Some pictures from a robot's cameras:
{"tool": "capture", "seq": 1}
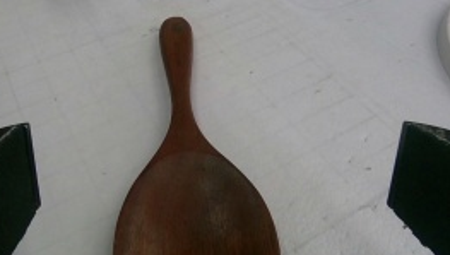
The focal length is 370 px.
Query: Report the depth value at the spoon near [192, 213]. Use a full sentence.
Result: From the look of it, the spoon near [192, 213] is 6.9 inches from the camera.
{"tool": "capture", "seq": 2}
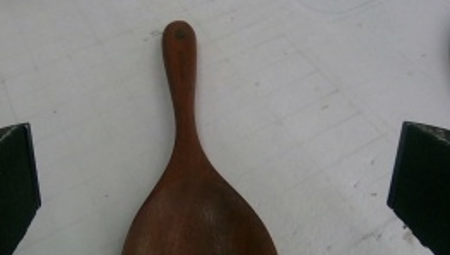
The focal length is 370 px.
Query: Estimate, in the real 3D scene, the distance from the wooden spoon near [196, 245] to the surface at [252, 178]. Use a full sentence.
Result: Going straight from the wooden spoon near [196, 245] to the surface at [252, 178] covers 2.1 inches.
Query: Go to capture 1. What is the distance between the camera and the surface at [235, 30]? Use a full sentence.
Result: The estimated depth of the surface at [235, 30] from the camera is 11.2 inches.
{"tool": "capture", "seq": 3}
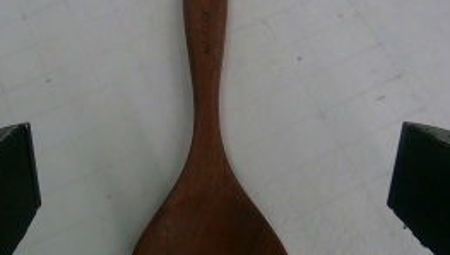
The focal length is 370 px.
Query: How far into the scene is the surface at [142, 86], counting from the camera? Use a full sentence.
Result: From the lens, the surface at [142, 86] is about 7.4 inches away.
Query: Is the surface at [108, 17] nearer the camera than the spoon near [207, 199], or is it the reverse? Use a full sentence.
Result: Between the surface at [108, 17] and the spoon near [207, 199], the one that comes first in depth is the spoon near [207, 199].
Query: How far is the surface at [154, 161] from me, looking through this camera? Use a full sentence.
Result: The photo places the surface at [154, 161] at a depth of 7.0 inches.
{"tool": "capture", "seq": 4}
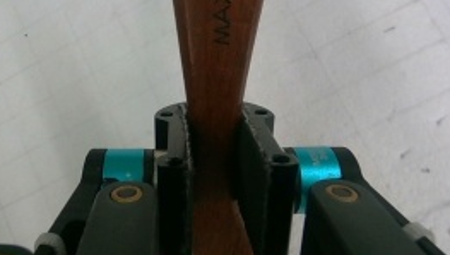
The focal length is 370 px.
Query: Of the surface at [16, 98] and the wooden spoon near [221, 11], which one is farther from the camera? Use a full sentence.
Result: Measured from the camera, the farther of the wooden spoon near [221, 11] and the surface at [16, 98] is the surface at [16, 98].
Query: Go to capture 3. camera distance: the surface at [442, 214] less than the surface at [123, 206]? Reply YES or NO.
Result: YES
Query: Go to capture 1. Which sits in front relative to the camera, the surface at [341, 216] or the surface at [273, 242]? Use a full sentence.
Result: Of the surface at [341, 216] and the surface at [273, 242], the lower depth value goes to the surface at [273, 242].
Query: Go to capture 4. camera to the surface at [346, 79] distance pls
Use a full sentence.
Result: The camera is separated from the surface at [346, 79] by 6.5 inches.
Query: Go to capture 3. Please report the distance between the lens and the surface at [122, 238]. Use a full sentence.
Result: The surface at [122, 238] has a depth from the camera of 6.5 inches.
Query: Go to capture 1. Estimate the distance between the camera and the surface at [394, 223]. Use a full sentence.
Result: The distance from the camera to the surface at [394, 223] is 7.7 inches.
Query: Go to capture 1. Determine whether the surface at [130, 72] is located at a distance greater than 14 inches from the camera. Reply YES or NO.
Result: NO
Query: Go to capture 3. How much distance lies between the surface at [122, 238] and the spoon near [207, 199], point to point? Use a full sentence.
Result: Measured point to point, the surface at [122, 238] and the spoon near [207, 199] are 1.8 inches apart.
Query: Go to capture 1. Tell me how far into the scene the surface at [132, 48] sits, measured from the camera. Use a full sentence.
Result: Along the camera's viewing axis, the surface at [132, 48] is 10.5 inches out.
